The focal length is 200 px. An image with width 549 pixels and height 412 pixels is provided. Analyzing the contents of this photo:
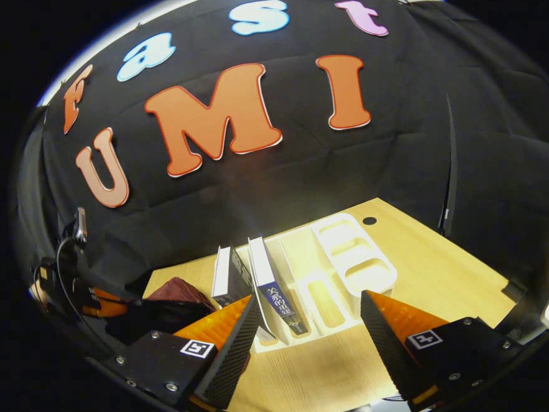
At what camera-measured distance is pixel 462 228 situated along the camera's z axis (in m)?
0.64

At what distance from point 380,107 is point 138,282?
1287 mm

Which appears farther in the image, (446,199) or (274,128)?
(446,199)

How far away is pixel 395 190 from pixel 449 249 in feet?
1.31

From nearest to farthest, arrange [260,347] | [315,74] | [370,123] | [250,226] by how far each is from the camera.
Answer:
1. [260,347]
2. [315,74]
3. [370,123]
4. [250,226]

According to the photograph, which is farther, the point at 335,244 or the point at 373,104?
the point at 373,104

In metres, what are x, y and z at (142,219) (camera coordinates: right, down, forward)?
(-0.486, 0.050, 0.610)

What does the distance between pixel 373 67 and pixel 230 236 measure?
33.07 inches

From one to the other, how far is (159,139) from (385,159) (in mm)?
767

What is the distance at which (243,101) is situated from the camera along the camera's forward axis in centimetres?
46.4

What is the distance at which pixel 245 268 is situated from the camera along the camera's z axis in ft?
1.47

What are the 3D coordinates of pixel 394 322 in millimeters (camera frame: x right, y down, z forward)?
(63, 73, 77)

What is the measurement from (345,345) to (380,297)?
1.140 ft

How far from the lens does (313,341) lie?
1.145 ft

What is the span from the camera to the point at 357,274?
13.47 inches

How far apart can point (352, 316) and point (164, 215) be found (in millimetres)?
665

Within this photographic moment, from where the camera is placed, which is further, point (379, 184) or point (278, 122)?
point (379, 184)

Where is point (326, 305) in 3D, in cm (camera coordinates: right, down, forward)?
(12.3, 28.3, 43.0)

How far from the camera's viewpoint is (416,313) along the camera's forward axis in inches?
3.12

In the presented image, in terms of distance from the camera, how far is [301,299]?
1.543 feet

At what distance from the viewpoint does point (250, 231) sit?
0.73m

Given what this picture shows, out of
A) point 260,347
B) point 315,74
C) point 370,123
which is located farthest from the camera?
point 370,123

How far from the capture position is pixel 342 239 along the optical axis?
1.367 ft
